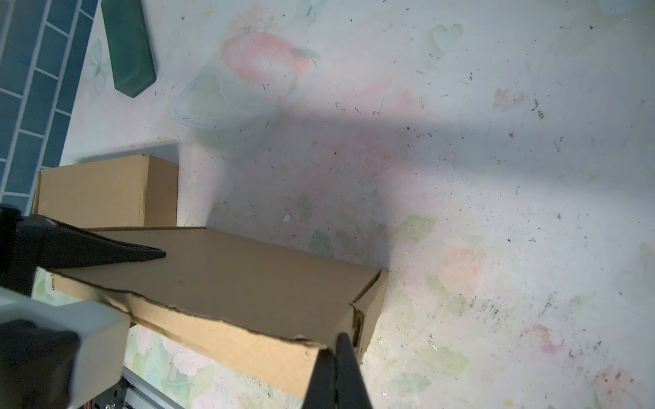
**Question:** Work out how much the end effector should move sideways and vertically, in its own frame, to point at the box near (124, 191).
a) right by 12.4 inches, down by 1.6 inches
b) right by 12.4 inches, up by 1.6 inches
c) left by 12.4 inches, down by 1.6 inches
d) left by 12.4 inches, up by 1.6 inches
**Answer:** c

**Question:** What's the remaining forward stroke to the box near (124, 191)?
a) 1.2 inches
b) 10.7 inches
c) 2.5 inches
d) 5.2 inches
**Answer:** b

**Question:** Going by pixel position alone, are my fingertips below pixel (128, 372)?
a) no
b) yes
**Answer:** a

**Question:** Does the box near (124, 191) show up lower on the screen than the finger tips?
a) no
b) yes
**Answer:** a

